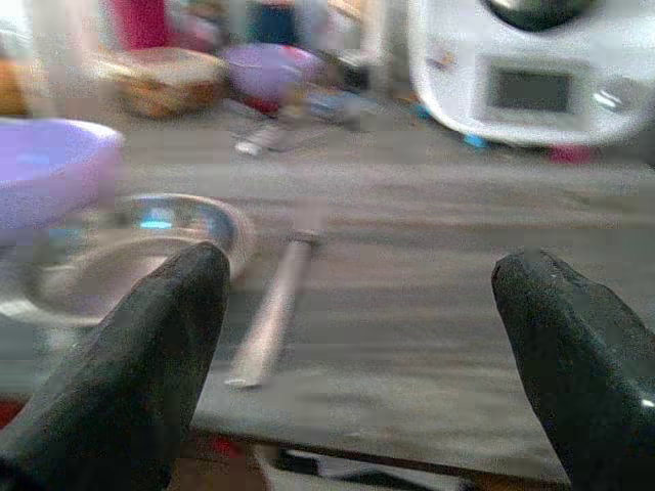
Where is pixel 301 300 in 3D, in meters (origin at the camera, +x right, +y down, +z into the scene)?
(-0.014, 0.037, 0.249)

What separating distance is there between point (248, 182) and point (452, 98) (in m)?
0.266

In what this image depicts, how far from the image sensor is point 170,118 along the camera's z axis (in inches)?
21.81

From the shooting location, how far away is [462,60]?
484 mm

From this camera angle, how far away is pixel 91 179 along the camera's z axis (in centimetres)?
28.4

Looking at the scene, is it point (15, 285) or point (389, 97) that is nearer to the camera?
point (15, 285)

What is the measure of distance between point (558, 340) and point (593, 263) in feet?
0.871

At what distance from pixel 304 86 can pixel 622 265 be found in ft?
1.543

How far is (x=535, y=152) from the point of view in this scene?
0.473 m

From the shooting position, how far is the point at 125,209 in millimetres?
291

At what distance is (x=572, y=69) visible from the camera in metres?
0.461

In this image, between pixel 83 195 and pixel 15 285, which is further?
pixel 83 195

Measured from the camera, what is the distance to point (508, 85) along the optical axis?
1.544 feet

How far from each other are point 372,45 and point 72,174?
0.536m

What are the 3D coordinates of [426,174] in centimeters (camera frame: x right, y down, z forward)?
(10.4, -6.6, 41.6)

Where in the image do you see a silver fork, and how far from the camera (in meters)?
(274, 317), 0.232 meters

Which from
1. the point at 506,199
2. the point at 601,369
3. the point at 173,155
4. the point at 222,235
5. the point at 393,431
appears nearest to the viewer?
the point at 601,369

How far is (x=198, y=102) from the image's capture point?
57.2 cm
